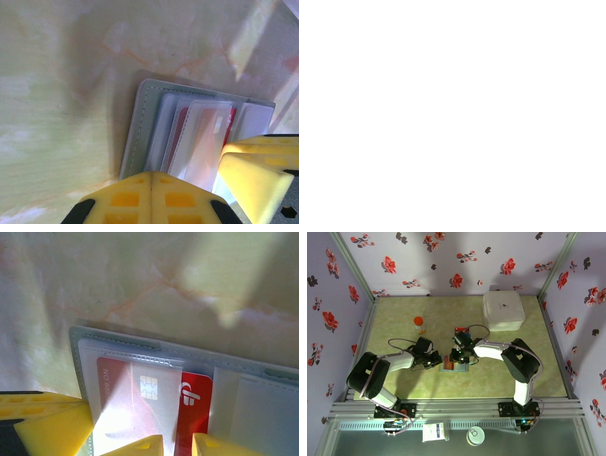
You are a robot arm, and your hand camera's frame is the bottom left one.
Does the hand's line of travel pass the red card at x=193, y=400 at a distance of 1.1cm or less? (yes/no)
no
